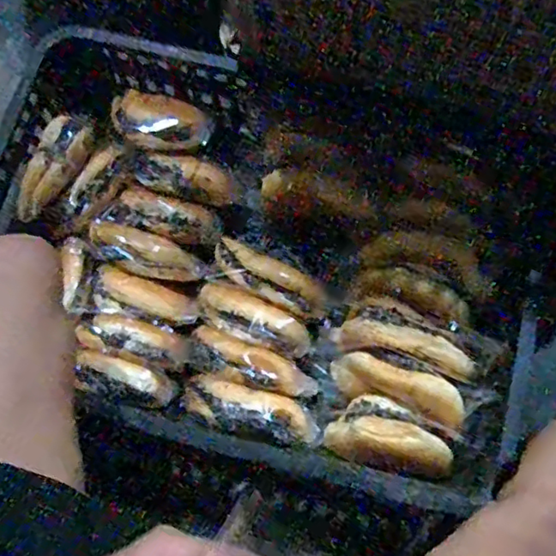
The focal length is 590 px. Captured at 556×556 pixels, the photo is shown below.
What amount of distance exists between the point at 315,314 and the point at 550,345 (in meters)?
0.30

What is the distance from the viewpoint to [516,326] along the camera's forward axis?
2.030 ft

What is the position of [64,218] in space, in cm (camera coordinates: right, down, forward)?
(-25.4, -7.1, 69.8)

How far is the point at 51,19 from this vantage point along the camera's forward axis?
0.64 m

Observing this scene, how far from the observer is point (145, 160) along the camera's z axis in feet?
2.35

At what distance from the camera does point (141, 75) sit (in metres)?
0.71

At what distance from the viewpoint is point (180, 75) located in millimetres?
712

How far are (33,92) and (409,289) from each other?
0.48 meters

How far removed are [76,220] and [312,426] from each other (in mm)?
367

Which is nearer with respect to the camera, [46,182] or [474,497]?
[474,497]

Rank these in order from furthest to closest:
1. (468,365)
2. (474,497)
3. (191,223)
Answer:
1. (191,223)
2. (468,365)
3. (474,497)

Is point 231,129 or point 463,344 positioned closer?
point 463,344

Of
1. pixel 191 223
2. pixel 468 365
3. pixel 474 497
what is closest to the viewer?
pixel 474 497

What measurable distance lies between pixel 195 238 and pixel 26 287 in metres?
0.28

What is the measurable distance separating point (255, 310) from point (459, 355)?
228 mm

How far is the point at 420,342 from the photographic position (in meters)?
0.65

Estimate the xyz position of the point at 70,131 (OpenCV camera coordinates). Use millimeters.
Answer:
(-247, -174, 697)

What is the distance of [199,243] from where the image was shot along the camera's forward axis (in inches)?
28.02

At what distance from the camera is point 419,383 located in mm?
632

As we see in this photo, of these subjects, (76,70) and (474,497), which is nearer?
(474,497)

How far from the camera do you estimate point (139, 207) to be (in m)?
0.69

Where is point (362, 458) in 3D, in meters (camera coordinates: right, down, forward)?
(0.087, 0.186, 0.603)

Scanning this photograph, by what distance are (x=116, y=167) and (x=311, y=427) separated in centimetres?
38.6
